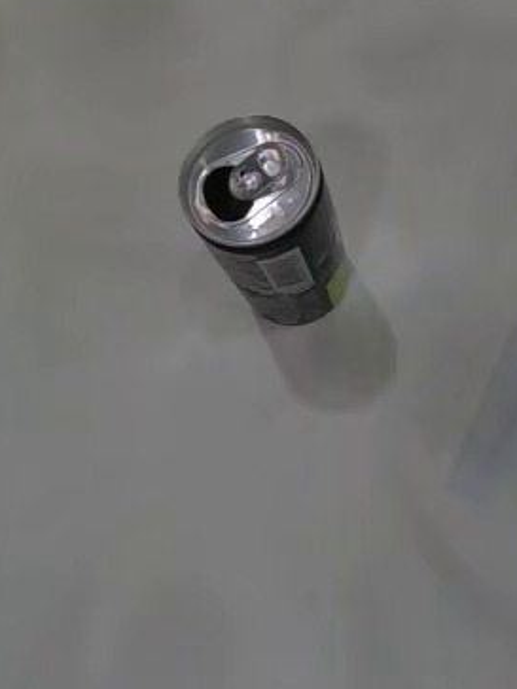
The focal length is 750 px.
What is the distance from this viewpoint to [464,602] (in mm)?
311

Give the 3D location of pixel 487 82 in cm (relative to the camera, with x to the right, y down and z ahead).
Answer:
(11.6, -13.3, 36.9)

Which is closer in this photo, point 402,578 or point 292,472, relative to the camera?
point 402,578

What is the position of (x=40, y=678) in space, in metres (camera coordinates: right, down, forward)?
(-0.098, 0.151, 0.340)

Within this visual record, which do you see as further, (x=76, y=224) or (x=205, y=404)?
(x=76, y=224)

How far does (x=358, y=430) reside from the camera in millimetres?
338

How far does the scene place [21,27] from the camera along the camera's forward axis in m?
0.444

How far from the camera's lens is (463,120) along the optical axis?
0.366 metres

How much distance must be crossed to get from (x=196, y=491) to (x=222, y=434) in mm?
29

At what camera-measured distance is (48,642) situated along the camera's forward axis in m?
0.344

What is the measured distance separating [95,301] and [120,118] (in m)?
0.108

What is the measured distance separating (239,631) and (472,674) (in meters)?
0.098

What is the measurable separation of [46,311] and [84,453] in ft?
0.259

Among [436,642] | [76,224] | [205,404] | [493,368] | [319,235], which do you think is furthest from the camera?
[76,224]

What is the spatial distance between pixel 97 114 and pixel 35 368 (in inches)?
5.80

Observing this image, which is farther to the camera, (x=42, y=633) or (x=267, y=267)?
(x=42, y=633)

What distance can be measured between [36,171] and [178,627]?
252mm

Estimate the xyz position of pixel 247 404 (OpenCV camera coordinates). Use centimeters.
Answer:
(-0.5, 2.8, 35.2)

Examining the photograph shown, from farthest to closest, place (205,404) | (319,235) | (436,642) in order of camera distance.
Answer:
(205,404) → (436,642) → (319,235)

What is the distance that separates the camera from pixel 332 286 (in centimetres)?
32.8

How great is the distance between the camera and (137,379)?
1.205 ft

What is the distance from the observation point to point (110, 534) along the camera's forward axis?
1.149 ft

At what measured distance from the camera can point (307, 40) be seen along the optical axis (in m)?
0.397
